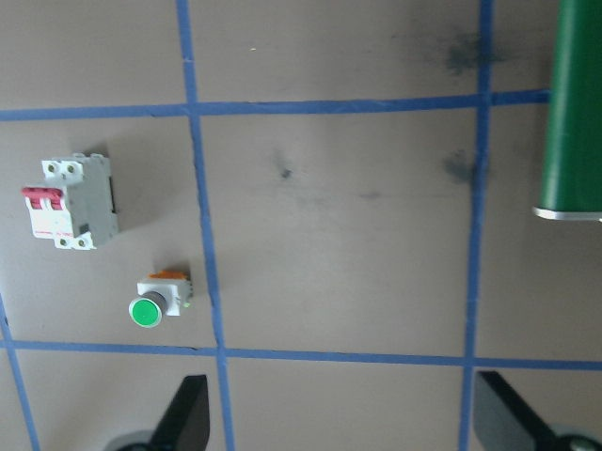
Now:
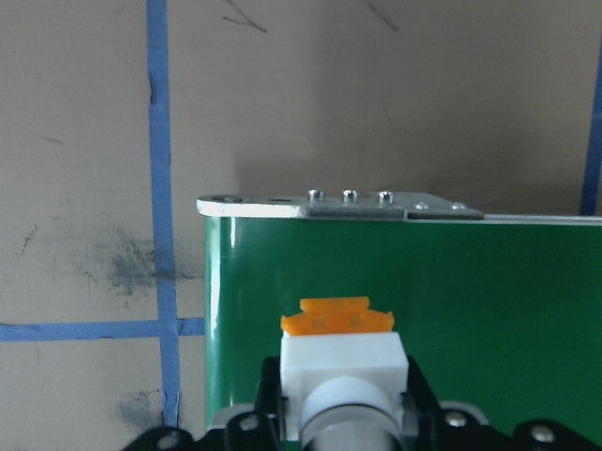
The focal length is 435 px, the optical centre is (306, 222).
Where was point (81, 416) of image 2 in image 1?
[417, 168]
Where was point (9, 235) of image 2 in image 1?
[381, 35]
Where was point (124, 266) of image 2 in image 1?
[456, 53]
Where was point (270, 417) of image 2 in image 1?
on the gripper
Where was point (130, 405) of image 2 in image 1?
[452, 159]
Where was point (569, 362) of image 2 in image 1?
out of view
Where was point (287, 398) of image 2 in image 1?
moved
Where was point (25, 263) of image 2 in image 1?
[390, 55]
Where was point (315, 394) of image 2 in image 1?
out of view
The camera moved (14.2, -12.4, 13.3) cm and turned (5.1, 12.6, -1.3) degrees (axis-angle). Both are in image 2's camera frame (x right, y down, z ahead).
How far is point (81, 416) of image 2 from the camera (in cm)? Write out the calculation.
In image 1: (417, 168)
Lens distortion: small
Without the rotation = (417, 168) rotated by (-5.1, -12.6, 1.3) degrees = (319, 210)
Parallax in x = 319 − 81 = 238 px
Pixels from centre = 319 − 306 = 13 px
Depth = (focal length × move right − pixels from centre × move ahead) / parallax = (435 × 14.2 − 13 × 13.3) / 238 = (6177 − 172.9) / 238 = 6004.1 / 238 = 25.2 cm
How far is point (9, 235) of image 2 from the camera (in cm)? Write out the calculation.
In image 1: (381, 35)
Lens distortion: small
Without the rotation = (381, 35) rotated by (-5.1, -12.6, 1.3) degrees = (287, 82)
Parallax in x = 287 − 9 = 278 px
Pixels from centre = 287 − 306 = -19 px
Depth = (focal length × move right − pixels from centre × move ahead) / parallax = (435 × 14.2 − (-19) × 13.3) / 278 = (6177 − (-252.7)) / 278 = 6429.7 / 278 = 23.1 cm
